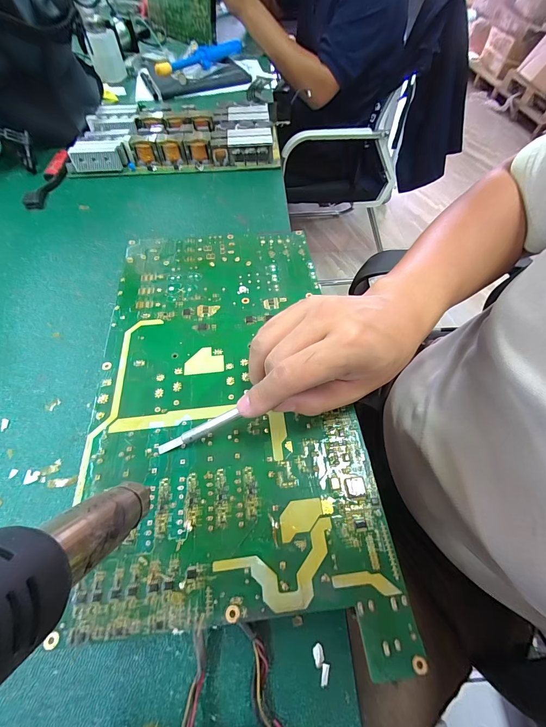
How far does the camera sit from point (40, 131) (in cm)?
51.7

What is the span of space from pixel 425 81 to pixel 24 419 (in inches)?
46.61

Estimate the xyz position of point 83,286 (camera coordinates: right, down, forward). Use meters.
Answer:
(-0.221, -0.090, 0.360)

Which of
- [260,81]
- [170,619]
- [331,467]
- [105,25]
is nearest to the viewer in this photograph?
[170,619]

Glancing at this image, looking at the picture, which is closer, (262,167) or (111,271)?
(111,271)

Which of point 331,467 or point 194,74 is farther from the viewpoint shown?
point 194,74

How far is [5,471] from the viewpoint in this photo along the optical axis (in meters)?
0.245

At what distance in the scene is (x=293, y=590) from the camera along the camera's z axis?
0.174m

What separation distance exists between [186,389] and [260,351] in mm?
78

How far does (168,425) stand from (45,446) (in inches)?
4.62

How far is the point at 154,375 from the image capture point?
251 mm

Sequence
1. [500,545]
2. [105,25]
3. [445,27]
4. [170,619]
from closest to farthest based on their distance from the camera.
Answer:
[170,619] → [500,545] → [105,25] → [445,27]

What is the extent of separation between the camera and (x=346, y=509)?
0.643 ft

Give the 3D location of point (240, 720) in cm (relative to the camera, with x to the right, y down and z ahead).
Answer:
(-1.8, 19.8, 17.1)

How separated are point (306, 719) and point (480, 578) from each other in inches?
8.78

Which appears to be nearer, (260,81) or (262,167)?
(262,167)

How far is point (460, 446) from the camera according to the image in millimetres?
285

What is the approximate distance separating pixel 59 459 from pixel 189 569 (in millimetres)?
148

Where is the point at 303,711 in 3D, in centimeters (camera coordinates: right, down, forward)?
(1.7, 19.6, 17.4)

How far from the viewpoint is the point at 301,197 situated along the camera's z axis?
3.686 ft

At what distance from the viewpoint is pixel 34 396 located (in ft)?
0.919

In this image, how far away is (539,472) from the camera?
0.220 metres

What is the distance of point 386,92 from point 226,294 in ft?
3.412
